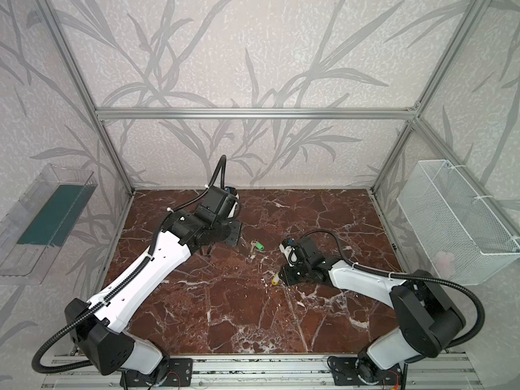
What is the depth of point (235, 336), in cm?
82.2
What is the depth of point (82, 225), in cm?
92.4
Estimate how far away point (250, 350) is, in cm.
79.5
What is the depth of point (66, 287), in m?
0.84
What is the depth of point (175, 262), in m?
0.49
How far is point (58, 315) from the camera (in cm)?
80.8
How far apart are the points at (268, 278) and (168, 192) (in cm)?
62.9
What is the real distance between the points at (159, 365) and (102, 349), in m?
0.31
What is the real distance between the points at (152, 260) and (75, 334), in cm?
17.4
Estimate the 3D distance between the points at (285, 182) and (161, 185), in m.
0.61
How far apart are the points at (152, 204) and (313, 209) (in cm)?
73.0
